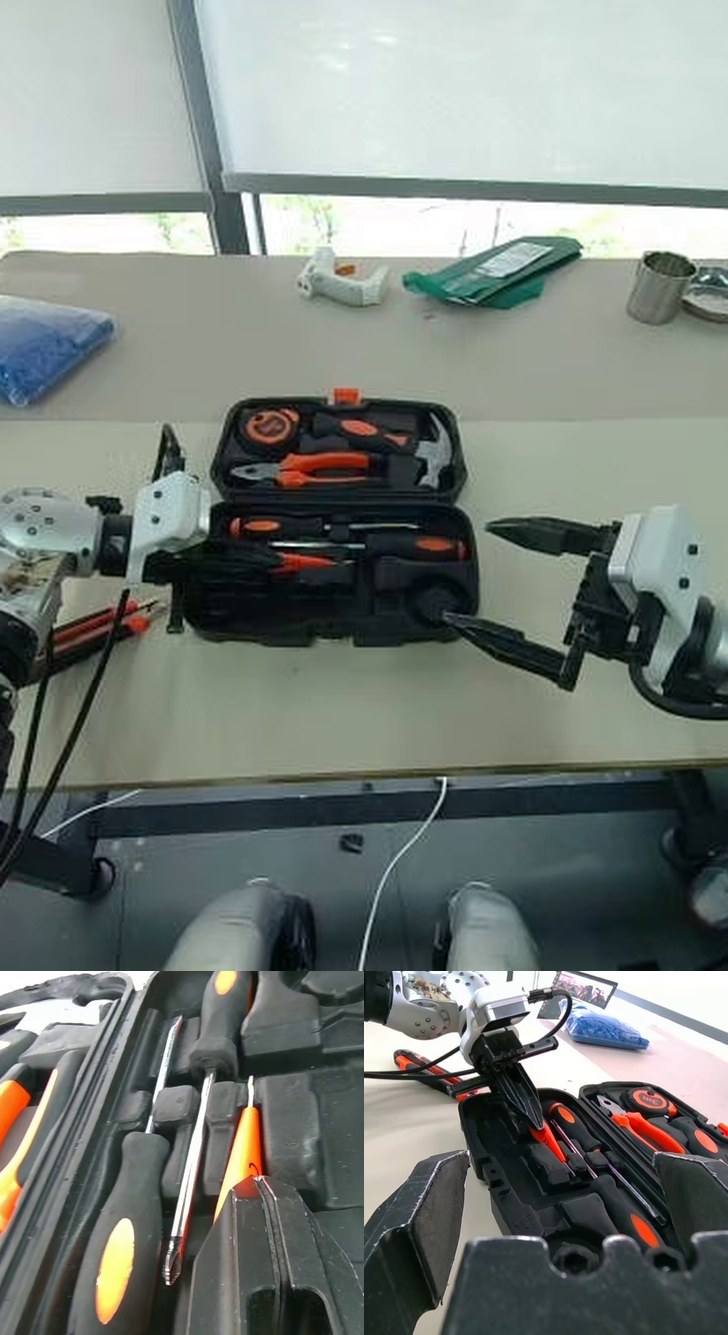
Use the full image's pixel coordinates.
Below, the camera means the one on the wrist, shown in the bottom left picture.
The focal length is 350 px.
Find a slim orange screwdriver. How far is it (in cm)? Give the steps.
Pixel: (245, 1148)
Endpoints: (231, 1149), (261, 1156)
Apparent span = √((261 − 231)² + (1156 − 1149)²) = 31 px
Physical span ≈ 1.1 cm
Distance from the camera = focal length × physical span ÷ apparent span = 350 × 1.1 ÷ 31 = 12.4 cm
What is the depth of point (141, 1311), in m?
0.101
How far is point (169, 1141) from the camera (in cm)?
14.5
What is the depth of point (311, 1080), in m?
0.137
